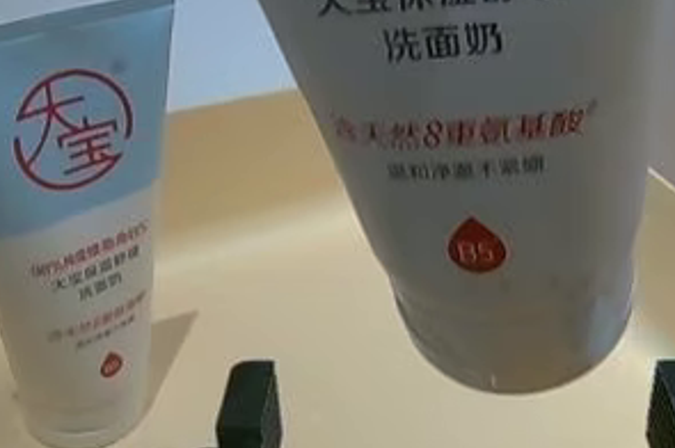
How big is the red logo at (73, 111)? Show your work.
True size ≈ 3.7 cm
Edge pixels: (73, 69), (73, 188)
Apparent size = 188 − 69 = 119 px
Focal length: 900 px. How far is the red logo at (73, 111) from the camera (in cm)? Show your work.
Distance from the camera = focal length × true size ÷ apparent size = 900 × 3.7 ÷ 119 = 28.0 cm
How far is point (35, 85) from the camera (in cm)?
25.5
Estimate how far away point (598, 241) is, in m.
0.14
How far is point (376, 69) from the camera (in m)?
0.12
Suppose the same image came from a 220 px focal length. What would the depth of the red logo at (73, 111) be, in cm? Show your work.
Distance from the camera = focal length × true size ÷ apparent size = 220 × 3.7 ÷ 119 = 6.8 cm
